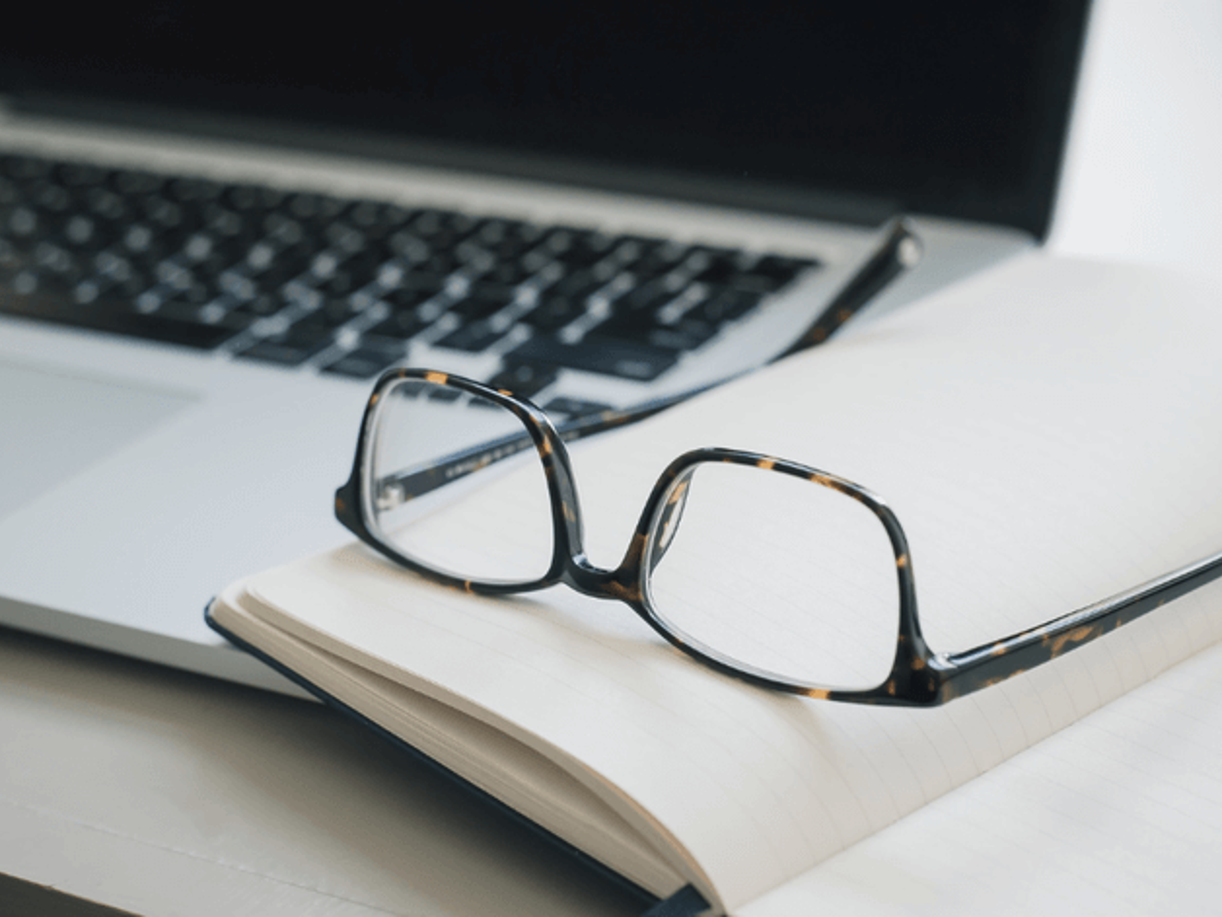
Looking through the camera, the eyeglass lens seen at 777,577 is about 0.31 m away.
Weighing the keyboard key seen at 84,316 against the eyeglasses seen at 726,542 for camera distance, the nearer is the eyeglasses.
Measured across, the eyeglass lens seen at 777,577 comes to 0.05 m.
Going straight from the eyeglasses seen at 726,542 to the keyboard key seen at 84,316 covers 0.26 m.
